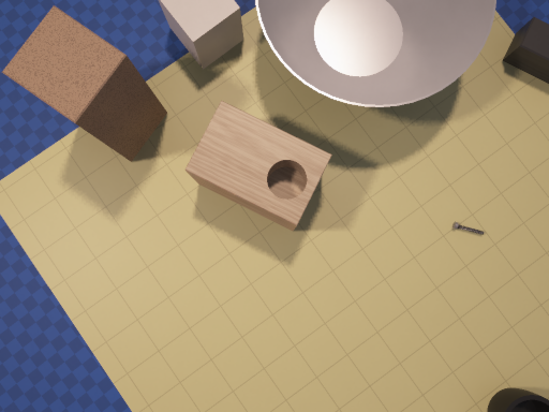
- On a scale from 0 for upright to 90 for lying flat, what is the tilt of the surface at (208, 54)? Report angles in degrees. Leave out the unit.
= 0
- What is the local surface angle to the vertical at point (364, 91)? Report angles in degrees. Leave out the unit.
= 34
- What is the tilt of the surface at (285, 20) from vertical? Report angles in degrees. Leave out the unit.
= 34
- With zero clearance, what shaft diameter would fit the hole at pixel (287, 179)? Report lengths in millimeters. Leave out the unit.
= 26
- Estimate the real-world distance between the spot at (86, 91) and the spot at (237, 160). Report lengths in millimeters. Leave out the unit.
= 100
